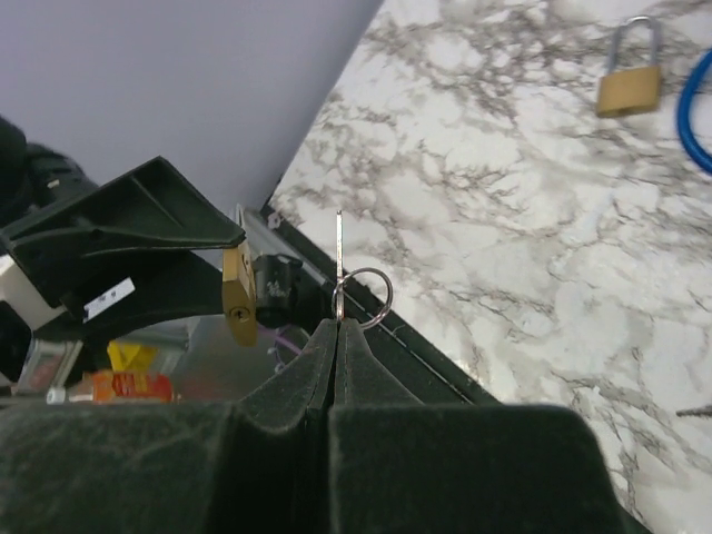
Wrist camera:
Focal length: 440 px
Which has the lower depth value, the surface at (650, 254) or the surface at (264, 45)? surface at (650, 254)
For this image, determine the depth of the surface at (214, 227). Report lengths in cm. Round it. 26
Less than 120 cm from the camera: is that where the surface at (583, 116) is? Yes.
60 cm — is the surface at (305, 82) closer than that to the camera? No.
Any idea how far the surface at (214, 227) is from the surface at (524, 423)? Report lengths in cm. Round it. 25
distance camera the surface at (524, 423)
Report lengths in cm. Round it. 3
